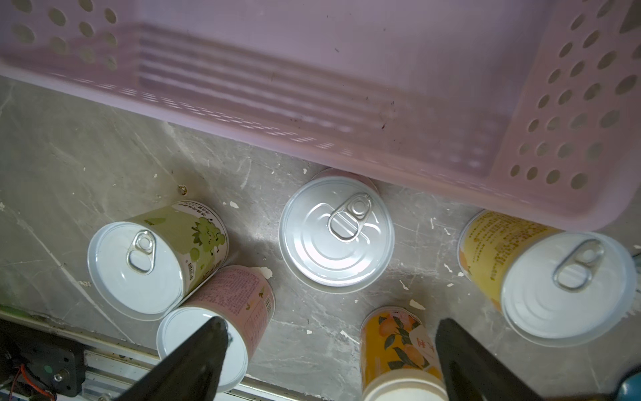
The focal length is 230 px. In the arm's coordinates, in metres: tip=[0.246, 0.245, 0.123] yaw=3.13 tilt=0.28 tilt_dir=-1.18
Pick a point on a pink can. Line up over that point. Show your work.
Pink can: pixel (234, 295)
Going straight down, the gripper lands at: (337, 260)
Error right in the image: about -0.087 m
Error up in the image: about -0.045 m
Image right, in the arm's axes = (cos(yaw), sin(yaw)) = (cos(3.13), sin(3.13)) = (-1.000, 0.012)
Image up, in the arm's axes = (-sin(yaw), cos(yaw)) = (-0.012, -1.000)
Move = error right * image right + error up * image up = -0.087 * (-1.000, 0.012) + (-0.045) * (-0.012, -1.000) = (0.088, 0.044) m
Goal = tip + move = (0.246, 0.245) + (0.088, 0.044) = (0.334, 0.289) m
Length of the move = sqrt(0.088^2 + 0.044^2) = 0.098 m
Lined up already (within 0.02 m)? 0.098 >= 0.02, so no
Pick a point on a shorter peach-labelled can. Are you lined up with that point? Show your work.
Shorter peach-labelled can: pixel (401, 373)
Going straight down, the gripper lands at: (337, 260)
Error right in the image: about 0.047 m
Error up in the image: about -0.073 m
Image right, in the arm's axes = (cos(yaw), sin(yaw)) = (cos(3.13), sin(3.13)) = (-1.000, 0.012)
Image up, in the arm's axes = (-sin(yaw), cos(yaw)) = (-0.012, -1.000)
Move = error right * image right + error up * image up = 0.047 * (-1.000, 0.012) + (-0.073) * (-0.012, -1.000) = (-0.046, 0.074) m
Goal = tip + move = (0.246, 0.245) + (-0.046, 0.074) = (0.200, 0.319) m
Length of the move = sqrt((-0.046)^2 + 0.074^2) = 0.087 m
Lined up (within 0.02 m)? 0.087 >= 0.02, so no
